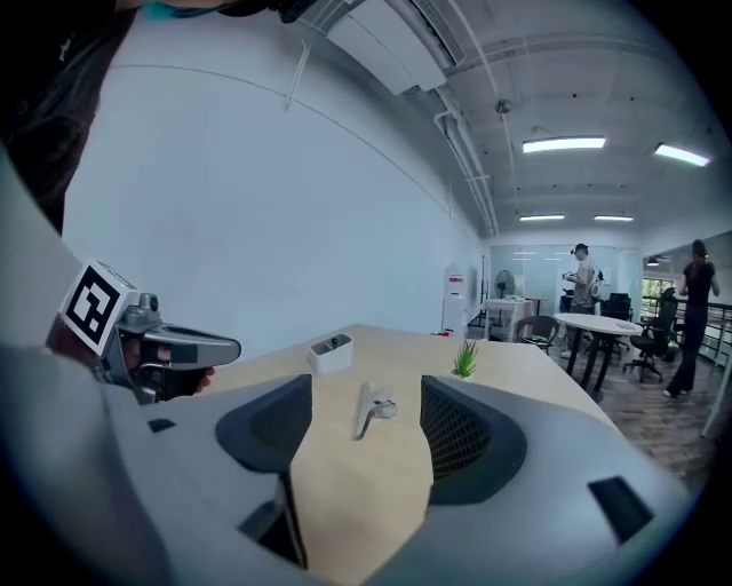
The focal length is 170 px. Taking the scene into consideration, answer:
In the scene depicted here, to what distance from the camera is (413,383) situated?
0.43m

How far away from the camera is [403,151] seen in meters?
1.56

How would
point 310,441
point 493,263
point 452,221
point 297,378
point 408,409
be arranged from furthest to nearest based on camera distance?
point 493,263
point 452,221
point 408,409
point 310,441
point 297,378

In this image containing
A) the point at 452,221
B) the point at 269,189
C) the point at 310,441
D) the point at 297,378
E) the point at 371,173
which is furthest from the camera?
the point at 452,221

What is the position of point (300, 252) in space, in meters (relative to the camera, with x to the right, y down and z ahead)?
(-0.335, -0.214, 0.864)

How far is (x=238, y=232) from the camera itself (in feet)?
2.10

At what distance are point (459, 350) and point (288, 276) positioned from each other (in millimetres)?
855

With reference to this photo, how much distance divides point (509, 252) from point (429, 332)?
13.318 feet

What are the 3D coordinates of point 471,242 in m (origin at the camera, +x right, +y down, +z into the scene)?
(2.700, -1.277, 3.819)

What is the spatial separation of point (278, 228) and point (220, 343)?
2.533 ft

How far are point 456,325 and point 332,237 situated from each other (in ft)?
7.10

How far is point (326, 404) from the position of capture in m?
0.34

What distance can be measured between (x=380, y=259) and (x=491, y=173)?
161.40 inches

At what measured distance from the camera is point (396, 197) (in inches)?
57.94

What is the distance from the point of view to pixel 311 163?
0.86 metres

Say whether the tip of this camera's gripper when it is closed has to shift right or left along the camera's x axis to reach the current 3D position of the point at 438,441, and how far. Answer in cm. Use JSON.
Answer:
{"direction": "right", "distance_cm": 4.7}

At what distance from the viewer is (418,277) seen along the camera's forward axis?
1.78 metres

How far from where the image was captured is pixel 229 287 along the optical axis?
0.63 metres

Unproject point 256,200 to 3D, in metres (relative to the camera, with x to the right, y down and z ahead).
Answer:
(-0.504, -0.434, 0.679)

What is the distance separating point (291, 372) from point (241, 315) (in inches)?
15.89

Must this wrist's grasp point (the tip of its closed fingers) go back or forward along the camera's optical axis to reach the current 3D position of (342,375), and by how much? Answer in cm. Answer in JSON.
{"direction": "forward", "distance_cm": 36.6}

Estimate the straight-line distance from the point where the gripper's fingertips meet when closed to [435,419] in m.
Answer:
0.06

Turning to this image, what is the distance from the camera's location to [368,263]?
1.24 meters

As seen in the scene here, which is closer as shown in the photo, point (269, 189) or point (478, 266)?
point (269, 189)

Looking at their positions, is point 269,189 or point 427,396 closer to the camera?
point 427,396

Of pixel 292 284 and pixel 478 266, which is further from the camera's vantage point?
pixel 478 266

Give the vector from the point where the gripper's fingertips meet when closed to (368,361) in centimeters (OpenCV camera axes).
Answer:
(2.4, 18.3, 46.8)
